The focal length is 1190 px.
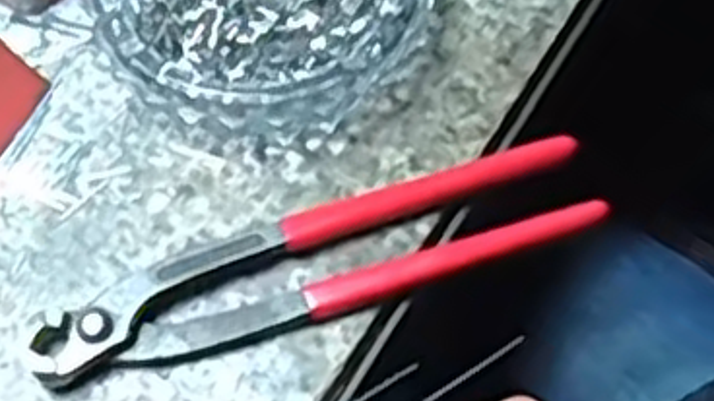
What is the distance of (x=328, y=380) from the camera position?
0.396m

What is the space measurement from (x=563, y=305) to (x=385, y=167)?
169mm

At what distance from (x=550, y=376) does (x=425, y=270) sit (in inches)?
6.30

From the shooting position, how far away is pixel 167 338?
39.5 cm

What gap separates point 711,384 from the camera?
0.528 m

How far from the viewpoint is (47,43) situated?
45.4 centimetres

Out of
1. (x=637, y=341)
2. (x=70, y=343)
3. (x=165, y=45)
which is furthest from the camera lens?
(x=637, y=341)

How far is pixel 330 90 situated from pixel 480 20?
76mm

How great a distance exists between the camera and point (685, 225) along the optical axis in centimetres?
129.9

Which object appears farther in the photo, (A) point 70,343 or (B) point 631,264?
(B) point 631,264

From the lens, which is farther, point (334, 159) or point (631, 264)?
point (631, 264)

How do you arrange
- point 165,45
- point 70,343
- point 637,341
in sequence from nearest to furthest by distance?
point 70,343 < point 165,45 < point 637,341

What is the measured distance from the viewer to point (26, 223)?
0.420m

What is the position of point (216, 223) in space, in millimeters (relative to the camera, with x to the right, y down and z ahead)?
(-50, 8, 421)

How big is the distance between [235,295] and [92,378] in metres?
0.056

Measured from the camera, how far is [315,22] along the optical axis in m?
0.444

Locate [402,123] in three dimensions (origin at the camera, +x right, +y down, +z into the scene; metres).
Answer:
(0.016, -0.028, 0.437)

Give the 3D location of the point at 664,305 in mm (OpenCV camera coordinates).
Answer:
(141, 48, 561)

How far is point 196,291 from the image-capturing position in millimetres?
405

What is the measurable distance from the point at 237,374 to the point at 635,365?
0.714 ft

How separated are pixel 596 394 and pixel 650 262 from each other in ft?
0.255

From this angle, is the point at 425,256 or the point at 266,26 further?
the point at 266,26

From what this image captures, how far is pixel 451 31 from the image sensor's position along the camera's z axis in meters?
0.456
